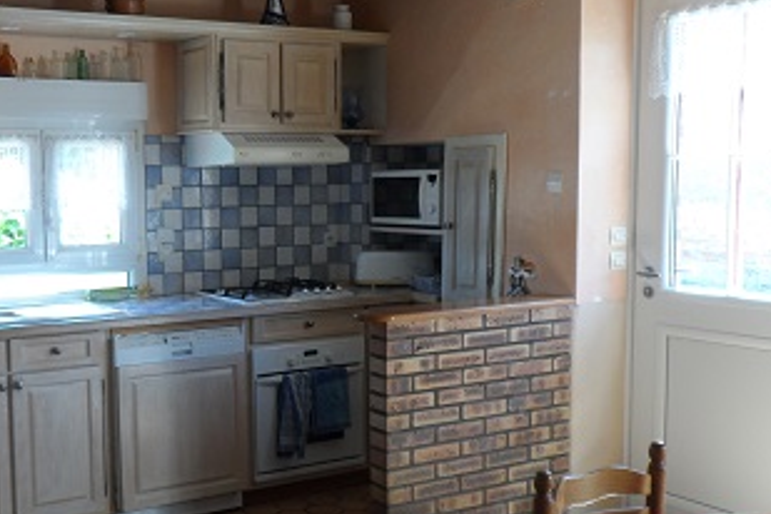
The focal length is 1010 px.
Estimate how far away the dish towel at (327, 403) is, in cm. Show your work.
Edge pixels: (330, 365), (330, 441)
Actual span ≈ 34.8 cm
Span in the image = 441 - 365 = 76 px
Distance = focal length · actual span / span in the image = 1010 · 34.8 / 76 = 462.5 cm
